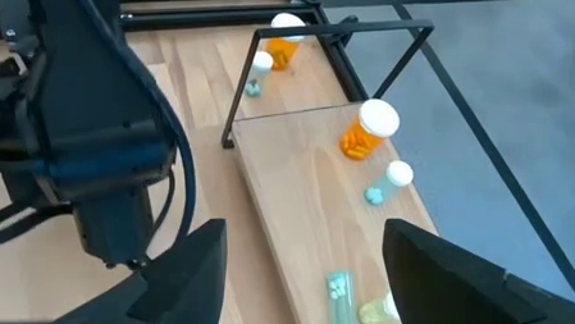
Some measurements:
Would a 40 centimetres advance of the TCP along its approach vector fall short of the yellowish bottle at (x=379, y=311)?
No
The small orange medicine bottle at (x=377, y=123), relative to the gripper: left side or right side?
Right
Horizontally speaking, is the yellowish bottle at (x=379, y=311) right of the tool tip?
Yes
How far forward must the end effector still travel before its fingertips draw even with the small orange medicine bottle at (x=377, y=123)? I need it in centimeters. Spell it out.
Thirty-three centimetres
